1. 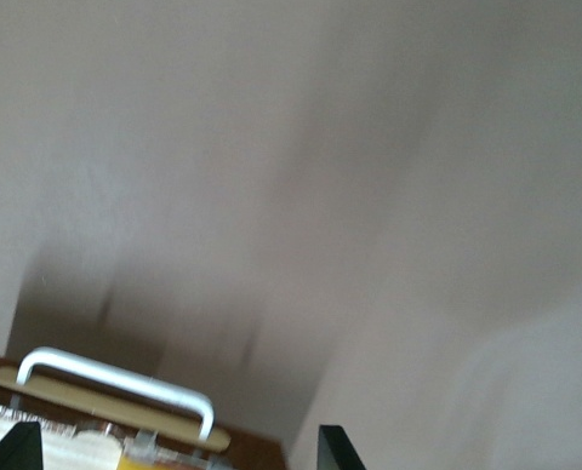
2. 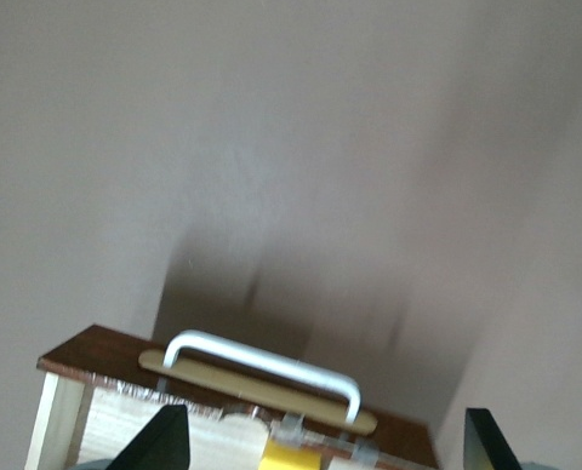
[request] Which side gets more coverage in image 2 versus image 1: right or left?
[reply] left
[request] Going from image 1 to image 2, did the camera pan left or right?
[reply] left
